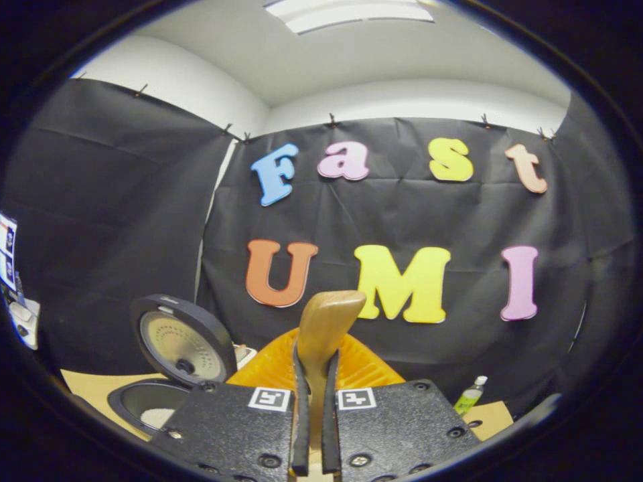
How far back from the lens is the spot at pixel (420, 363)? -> 53.8 centimeters
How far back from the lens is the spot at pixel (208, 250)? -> 90.4 centimeters
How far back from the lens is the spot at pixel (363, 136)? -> 85.3 centimeters
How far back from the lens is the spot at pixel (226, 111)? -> 137.1 centimeters
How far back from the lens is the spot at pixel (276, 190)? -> 92.1 centimeters
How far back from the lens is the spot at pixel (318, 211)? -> 83.6 centimeters
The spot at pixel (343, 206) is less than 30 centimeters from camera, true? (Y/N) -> N
